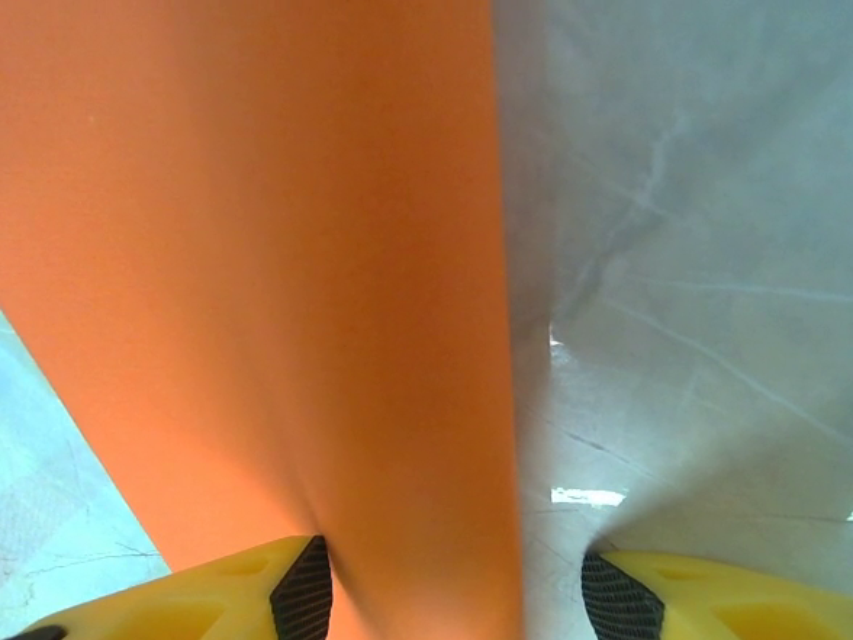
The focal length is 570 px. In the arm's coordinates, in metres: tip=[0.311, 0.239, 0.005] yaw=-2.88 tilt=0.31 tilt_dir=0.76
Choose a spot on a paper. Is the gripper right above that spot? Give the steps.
Paper: at (292, 260)
Where the gripper would land: (466, 563)
Error right in the image ≈ -0.018 m
Error up in the image ≈ 0.054 m
Image right, in the arm's axes = (cos(yaw), sin(yaw)) = (cos(-2.88), sin(-2.88)) = (-0.966, -0.259)
Image up, in the arm's axes = (-sin(yaw), cos(yaw)) = (0.259, -0.966)
Move = error right × image right + error up × image up = -0.018 × (-0.966, -0.259) + 0.054 × (0.259, -0.966) = (0.031, -0.048) m
Goal = tip + move = (0.311, 0.239) + (0.031, -0.048) = (0.342, 0.191) m
Length of the move = √(0.031² + (-0.048)²) = 0.057 m
Lined up (within 0.02 m)? 0.057 ≥ 0.02, so no
